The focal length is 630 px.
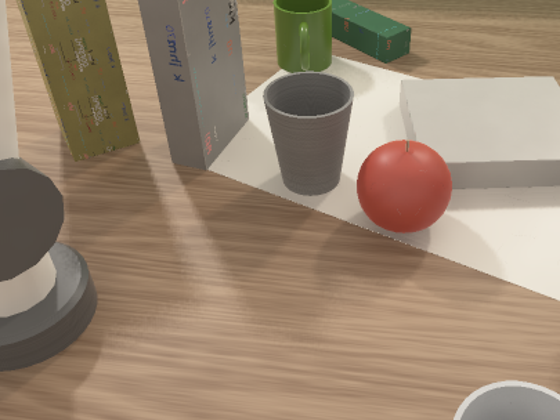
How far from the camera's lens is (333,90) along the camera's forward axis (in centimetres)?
56.2

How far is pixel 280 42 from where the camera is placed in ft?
2.419

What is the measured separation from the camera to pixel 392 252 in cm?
51.5

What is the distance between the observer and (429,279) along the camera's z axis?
1.604 ft

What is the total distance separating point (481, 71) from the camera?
73.5 cm

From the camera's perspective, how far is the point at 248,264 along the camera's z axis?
515 mm

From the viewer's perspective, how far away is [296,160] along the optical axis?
1.791ft

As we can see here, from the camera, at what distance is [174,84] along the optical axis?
559mm

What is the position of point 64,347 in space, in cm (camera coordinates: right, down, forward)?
(-15.0, 9.6, 45.8)

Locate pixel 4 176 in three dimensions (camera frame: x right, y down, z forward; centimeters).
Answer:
(-15.6, -2.0, 37.7)

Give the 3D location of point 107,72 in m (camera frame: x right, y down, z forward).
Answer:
(-0.158, -0.127, 0.596)

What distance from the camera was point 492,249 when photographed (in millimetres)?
509
